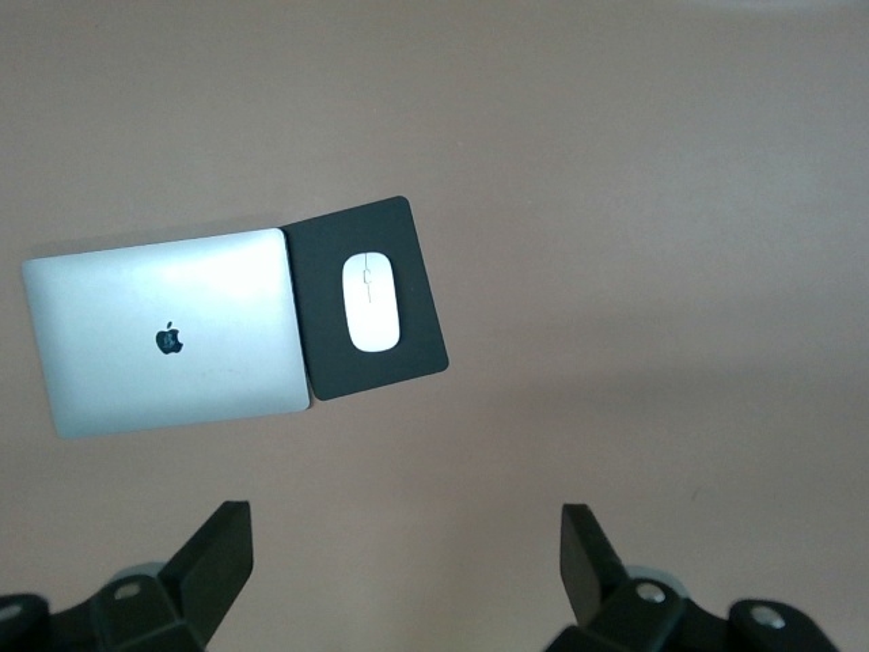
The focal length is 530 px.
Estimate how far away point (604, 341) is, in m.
0.62
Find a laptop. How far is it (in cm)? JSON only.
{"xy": [170, 333], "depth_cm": 60.0}
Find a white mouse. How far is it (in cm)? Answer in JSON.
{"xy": [370, 284], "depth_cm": 59.4}
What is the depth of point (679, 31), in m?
0.59
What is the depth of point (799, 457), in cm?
64.3
